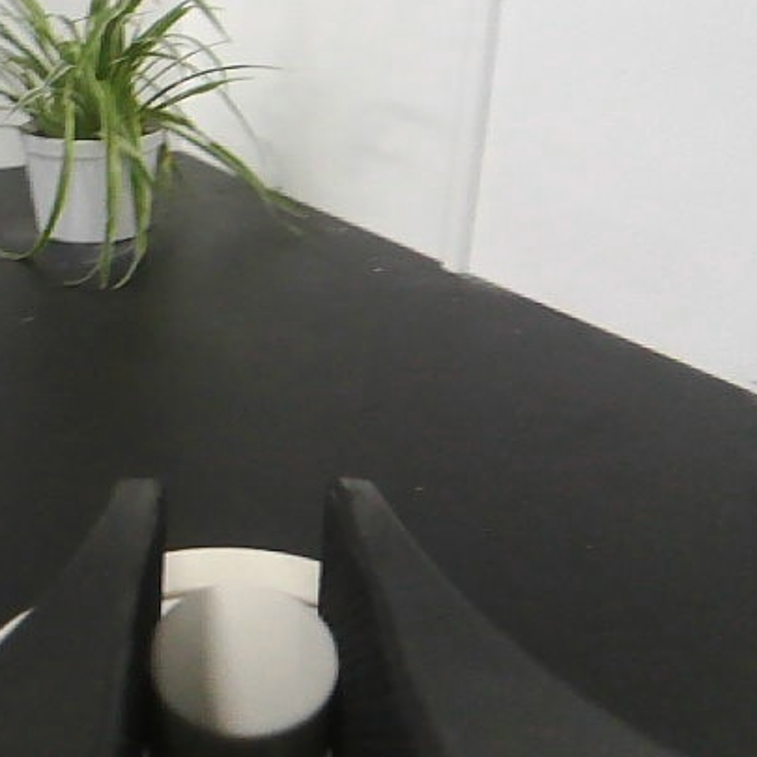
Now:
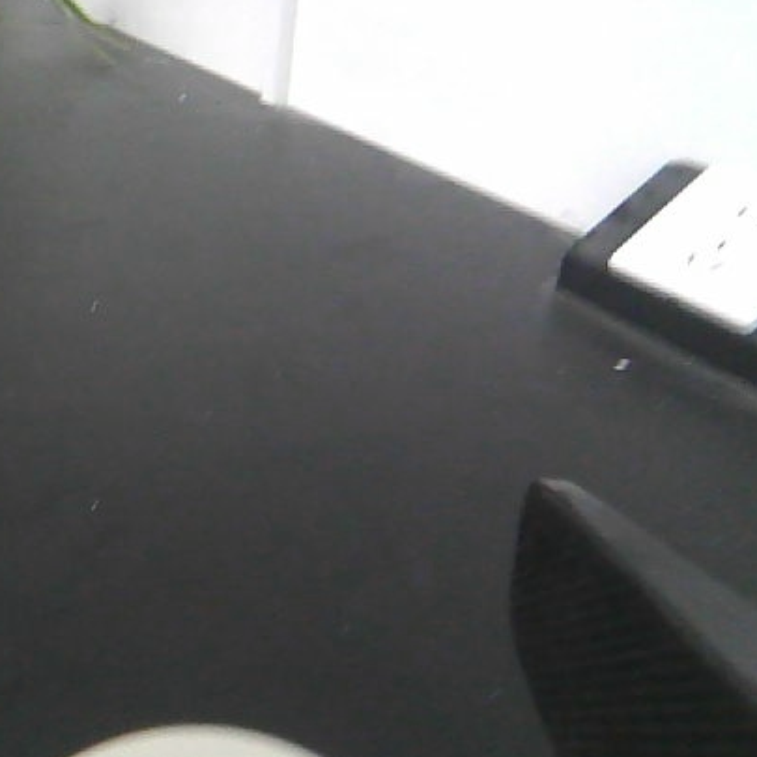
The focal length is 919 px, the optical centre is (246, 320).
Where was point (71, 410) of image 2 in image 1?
[451, 583]
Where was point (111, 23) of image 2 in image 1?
[281, 191]
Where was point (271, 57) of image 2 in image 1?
[452, 232]
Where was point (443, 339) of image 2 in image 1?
[700, 509]
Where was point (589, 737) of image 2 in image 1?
on the gripper
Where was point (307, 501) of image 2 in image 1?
[659, 657]
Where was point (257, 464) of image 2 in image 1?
[608, 626]
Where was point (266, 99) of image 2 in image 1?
[448, 268]
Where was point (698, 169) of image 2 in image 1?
out of view
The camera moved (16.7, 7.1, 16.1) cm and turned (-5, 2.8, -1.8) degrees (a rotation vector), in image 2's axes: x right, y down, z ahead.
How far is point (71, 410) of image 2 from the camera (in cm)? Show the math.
In image 1: (451, 583)
Lens distortion: small
Without the rotation = (451, 583) rotated by (5, -2.8, 1.8) degrees = (394, 501)
Shift in x = 394 - 71 = 323 px
Pixels from centre = 394 - 246 = 148 px
Depth = (focal length * move right - pixels from centre * move ahead) / shift = (919 * 16.7 - 148 * 16.1) / 323 = (15347.3 - 2382.8) / 323 = 12964.5 / 323 = 40.1 cm
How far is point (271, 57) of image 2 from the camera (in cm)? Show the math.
In image 1: (452, 232)
Lens distortion: small
Without the rotation = (452, 232) rotated by (5, -2.8, 1.8) degrees = (411, 157)
Shift in x = 411 - 271 = 140 px
Pixels from centre = 411 - 246 = 165 px
Depth = (focal length * move right - pixels from centre * move ahead) / shift = (919 * 16.7 - 165 * 16.1) / 140 = (15347.3 - 2656.5) / 140 = 12690.8 / 140 = 90.6 cm
